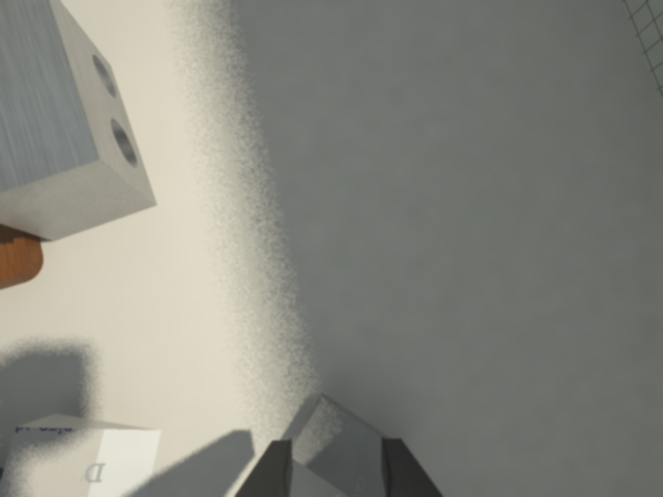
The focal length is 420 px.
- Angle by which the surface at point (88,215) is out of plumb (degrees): 0
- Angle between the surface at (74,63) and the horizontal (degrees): 90
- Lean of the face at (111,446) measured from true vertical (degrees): 62
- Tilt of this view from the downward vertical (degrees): 11
